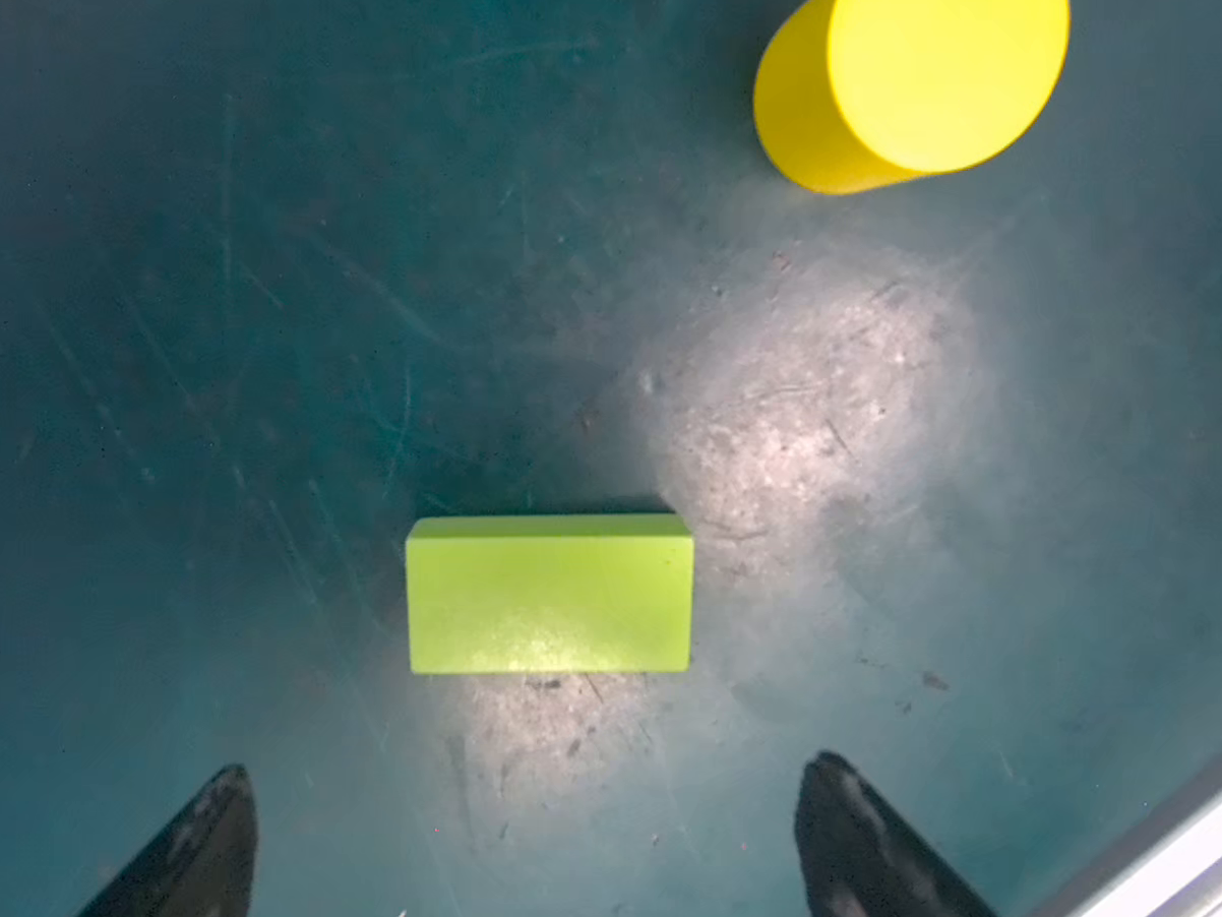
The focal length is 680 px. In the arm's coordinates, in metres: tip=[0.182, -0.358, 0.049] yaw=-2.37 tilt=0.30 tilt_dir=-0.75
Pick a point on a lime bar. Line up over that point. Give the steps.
Lime bar: at (533, 594)
Going straight down, the gripper lands at: (523, 660)
Gap right in the image: about 0.002 m
Gap up in the image: about 0.012 m
Image right, in the arm's axes = (cos(yaw), sin(yaw)) = (cos(-2.37), sin(-2.37)) = (-0.717, -0.697)
Image up, in the arm's axes = (-sin(yaw), cos(yaw)) = (0.697, -0.717)
Move = gap right * image right + gap up * image up = 0.002 * (-0.717, -0.697) + 0.012 * (0.697, -0.717) = (0.007, -0.010) m
Target = tip + move = (0.182, -0.358) + (0.007, -0.010) = (0.189, -0.368) m
Distance to move = sqrt(0.007^2 + (-0.010)^2) = 0.012 m
Lined up before moving (within 0.02 m)? 0.012 < 0.02, so yes
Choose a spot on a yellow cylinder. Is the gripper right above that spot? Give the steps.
Yellow cylinder: at (913, 64)
Going straight down, the gripper lands at: (523, 660)
Gap right in the image: about 0.050 m
Gap up in the image: about 0.089 m
Image right, in the arm's axes = (cos(yaw), sin(yaw)) = (cos(-2.37), sin(-2.37)) = (-0.717, -0.697)
Image up, in the arm's axes = (-sin(yaw), cos(yaw)) = (0.697, -0.717)
Move = gap right * image right + gap up * image up = 0.050 * (-0.717, -0.697) + 0.089 * (0.697, -0.717) = (0.026, -0.099) m
Target = tip + move = (0.182, -0.358) + (0.026, -0.099) = (0.208, -0.457) m
Distance to move = sqrt(0.026^2 + (-0.099)^2) = 0.102 m
Lined up (within 0.02 m)? 0.102 >= 0.02, so no
